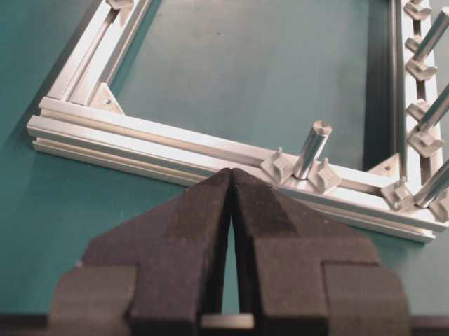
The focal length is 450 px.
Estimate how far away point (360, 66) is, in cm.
43.4
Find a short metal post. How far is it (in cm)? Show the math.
Location: (320, 131)
Opposite edges: (303, 145), (319, 154)
Apparent size = sqrt((319 - 303)^2 + (154 - 145)^2) = 18 px
Real size: about 1.2 cm
Depth = focal length * real size / apparent size = 450 * 1.2 / 18 = 30.0 cm
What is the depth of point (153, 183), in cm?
33.6
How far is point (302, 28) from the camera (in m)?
0.46
